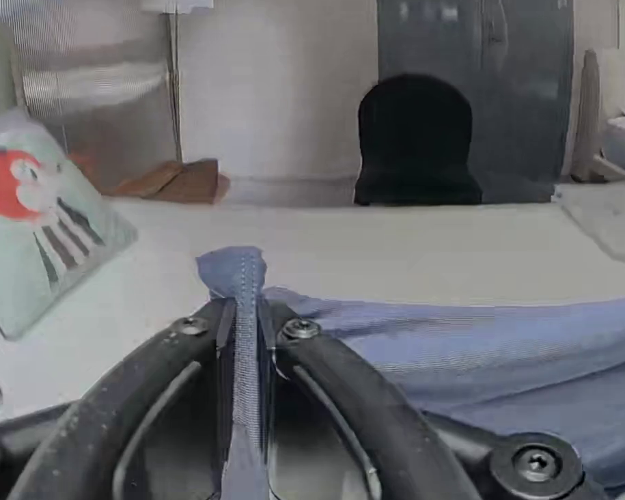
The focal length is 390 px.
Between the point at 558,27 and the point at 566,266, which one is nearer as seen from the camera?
the point at 566,266

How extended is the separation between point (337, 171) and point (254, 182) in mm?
558

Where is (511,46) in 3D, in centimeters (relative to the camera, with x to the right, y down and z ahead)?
(136.2, -121.4, 210.0)

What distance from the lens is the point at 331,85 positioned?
2245 mm

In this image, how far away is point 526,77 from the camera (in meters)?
2.20

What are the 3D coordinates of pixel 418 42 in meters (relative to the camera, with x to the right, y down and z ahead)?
(0.698, -1.235, 2.110)

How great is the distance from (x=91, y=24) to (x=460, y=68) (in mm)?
2161

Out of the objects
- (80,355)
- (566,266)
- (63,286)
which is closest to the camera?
(80,355)

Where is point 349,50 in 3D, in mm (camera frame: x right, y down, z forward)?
(254, -1192, 2142)

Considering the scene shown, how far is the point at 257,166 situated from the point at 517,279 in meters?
2.04

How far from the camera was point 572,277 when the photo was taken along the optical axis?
2.282ft

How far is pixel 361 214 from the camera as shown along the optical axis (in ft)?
3.23

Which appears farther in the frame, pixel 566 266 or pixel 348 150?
pixel 348 150

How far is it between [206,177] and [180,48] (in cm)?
123.7

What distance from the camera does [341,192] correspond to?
2.45 m

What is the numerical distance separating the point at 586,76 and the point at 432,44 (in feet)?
3.90

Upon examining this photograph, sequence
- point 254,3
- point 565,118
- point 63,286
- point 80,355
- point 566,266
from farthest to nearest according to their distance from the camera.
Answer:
1. point 565,118
2. point 254,3
3. point 566,266
4. point 63,286
5. point 80,355

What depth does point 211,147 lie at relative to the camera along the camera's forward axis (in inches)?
95.73

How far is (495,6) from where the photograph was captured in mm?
1971

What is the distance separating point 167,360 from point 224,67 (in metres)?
2.44

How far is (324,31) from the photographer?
6.827 ft

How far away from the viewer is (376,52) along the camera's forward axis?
7.044 ft

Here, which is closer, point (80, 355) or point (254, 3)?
point (80, 355)
